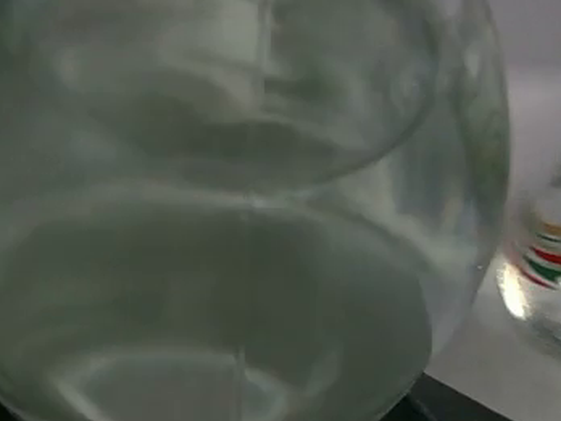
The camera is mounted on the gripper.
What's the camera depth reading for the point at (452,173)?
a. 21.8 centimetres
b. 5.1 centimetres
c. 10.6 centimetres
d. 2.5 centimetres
a
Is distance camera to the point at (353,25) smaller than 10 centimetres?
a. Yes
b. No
b
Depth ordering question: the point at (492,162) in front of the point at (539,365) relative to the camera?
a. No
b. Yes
a
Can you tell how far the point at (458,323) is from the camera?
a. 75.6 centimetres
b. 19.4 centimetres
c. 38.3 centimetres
b
